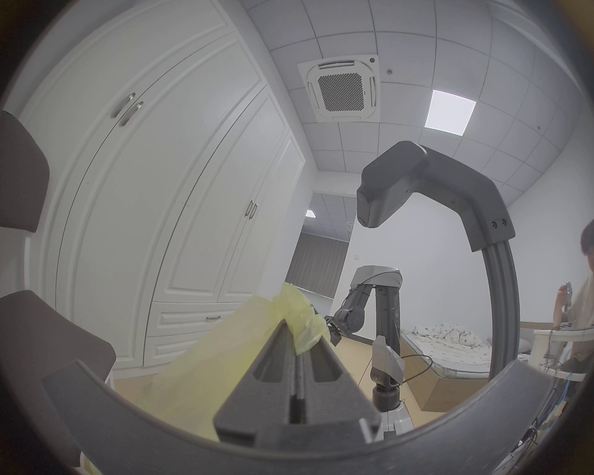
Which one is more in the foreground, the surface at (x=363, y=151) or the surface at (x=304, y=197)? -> surface at (x=363, y=151)
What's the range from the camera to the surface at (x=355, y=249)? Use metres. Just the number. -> 2.60
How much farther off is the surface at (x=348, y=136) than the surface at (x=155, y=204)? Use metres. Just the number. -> 1.74
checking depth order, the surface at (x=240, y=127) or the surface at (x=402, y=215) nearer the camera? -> surface at (x=240, y=127)
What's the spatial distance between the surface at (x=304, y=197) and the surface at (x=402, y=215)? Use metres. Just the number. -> 1.85
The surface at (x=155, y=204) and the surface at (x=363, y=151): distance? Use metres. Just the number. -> 2.87
